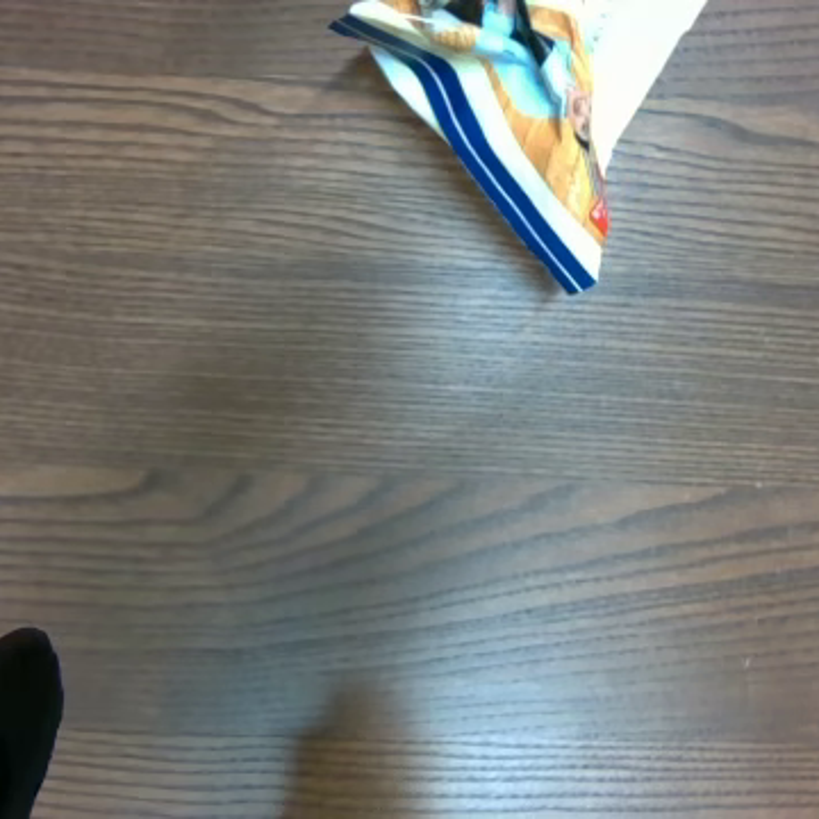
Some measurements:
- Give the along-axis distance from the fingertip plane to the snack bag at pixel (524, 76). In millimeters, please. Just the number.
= 198
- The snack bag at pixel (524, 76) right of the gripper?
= yep
